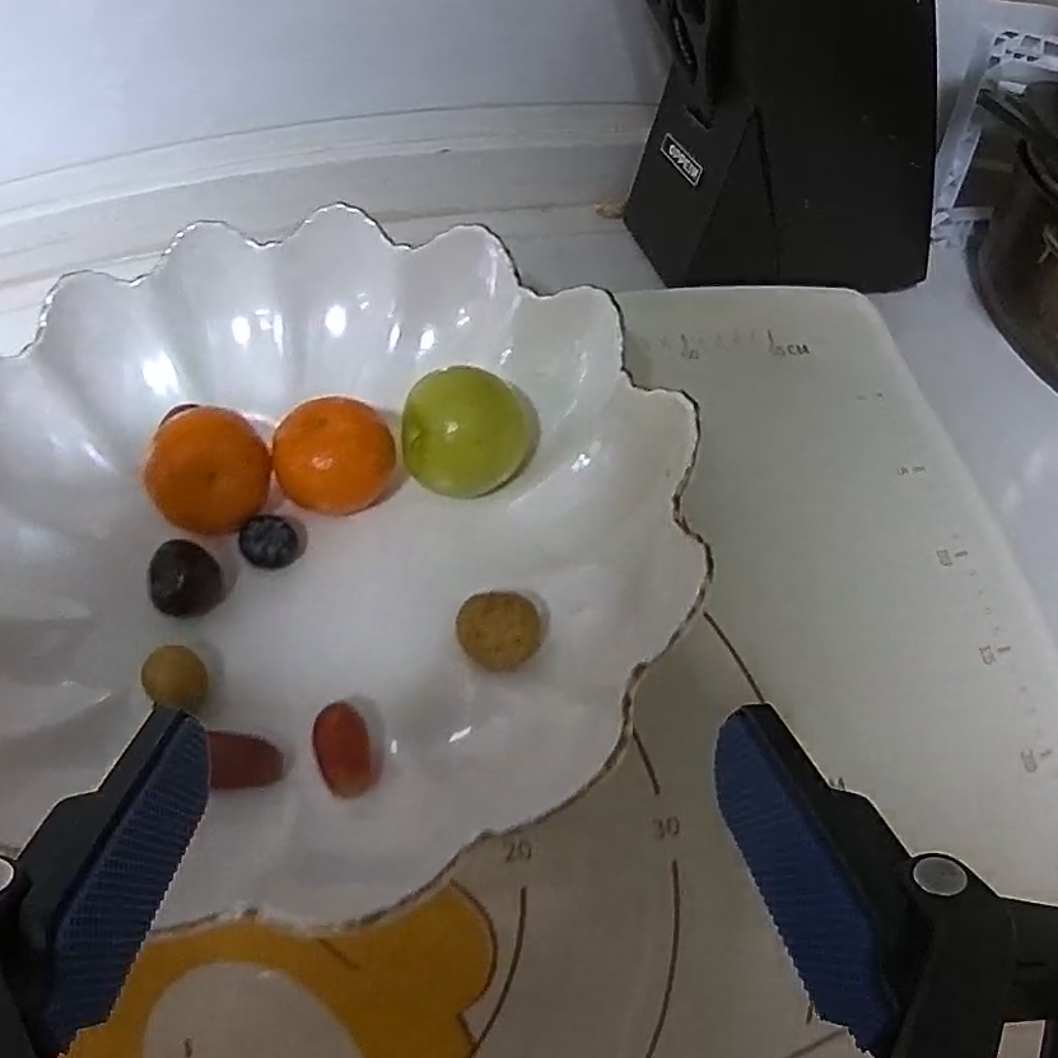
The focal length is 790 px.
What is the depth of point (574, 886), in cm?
22.2
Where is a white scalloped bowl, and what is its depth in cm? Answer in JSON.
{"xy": [320, 301], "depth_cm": 32.5}
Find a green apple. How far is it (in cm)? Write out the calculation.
Position in the image: (466, 429)
Edge pixels: (401, 411), (532, 455)
Apparent size = √((532 - 401)² + (455 - 411)²) = 138 px
Real size ≈ 5.0 cm
Depth = focal length × real size / apparent size = 790 × 5.0 / 138 = 28.6 cm
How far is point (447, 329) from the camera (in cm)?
31.4
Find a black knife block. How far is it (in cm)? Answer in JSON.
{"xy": [791, 120], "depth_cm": 30.5}
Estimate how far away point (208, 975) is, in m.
0.20
